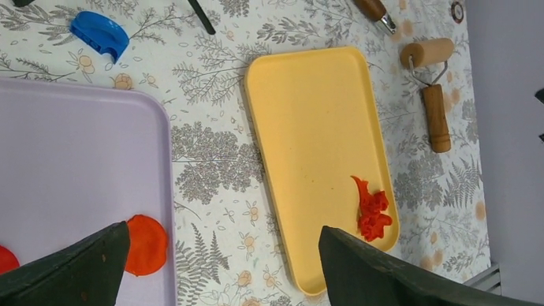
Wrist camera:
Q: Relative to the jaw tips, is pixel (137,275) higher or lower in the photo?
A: In the photo, pixel (137,275) appears lower than the jaw tips.
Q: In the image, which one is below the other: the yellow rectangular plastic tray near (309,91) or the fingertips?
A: In the image, the fingertips are below the yellow rectangular plastic tray near (309,91).
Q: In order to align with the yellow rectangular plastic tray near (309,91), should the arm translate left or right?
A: Right.
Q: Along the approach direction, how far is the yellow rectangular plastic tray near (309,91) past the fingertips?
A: Around 31.4 cm to go.
